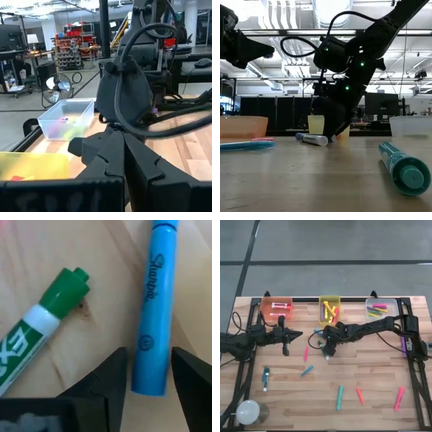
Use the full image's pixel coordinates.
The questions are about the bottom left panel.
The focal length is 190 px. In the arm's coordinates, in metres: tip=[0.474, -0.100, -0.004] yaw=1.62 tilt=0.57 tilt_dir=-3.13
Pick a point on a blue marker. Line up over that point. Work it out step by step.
Blue marker: at (152, 320)
Where the gripper would land: (153, 357)
Offset right in the picture ≈ -0.002 m
Offset up in the picture ≈ 0.017 m
Picture right, in the arm's axes = (cos(yaw), sin(yaw)) = (cos(1.62), sin(1.62)) = (-0.049, 0.999)
Picture up, in the arm's axes = (-sin(yaw), cos(yaw)) = (-0.999, -0.049)
Move = offset right × picture right + offset up × picture up = -0.002 × (-0.049, 0.999) + 0.017 × (-0.999, -0.049) = (-0.017, -0.003) m
Goal = tip + move = (0.474, -0.100) + (-0.017, -0.003) = (0.457, -0.103) m
Length of the move = √((-0.017)² + (-0.003)²) = 0.017 m
Lined up before moving (within 0.02 m)? 0.017 < 0.02, so yes
